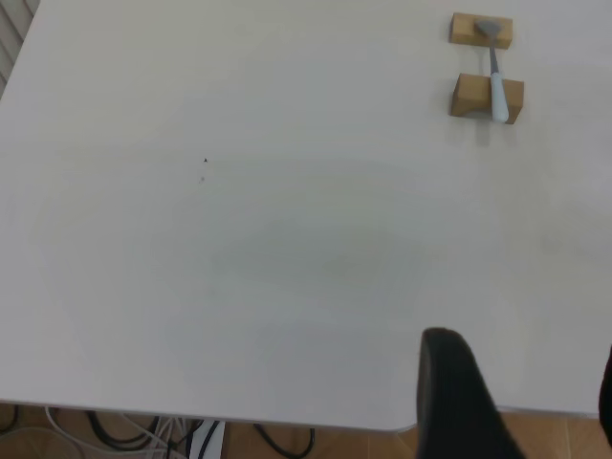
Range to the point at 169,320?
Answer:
Measured from the camera, the point at 169,320 is 493 mm away.
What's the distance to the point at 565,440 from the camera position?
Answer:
The point at 565,440 sits 1304 mm from the camera.
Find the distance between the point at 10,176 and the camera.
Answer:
From the lens, the point at 10,176 is about 558 mm away.
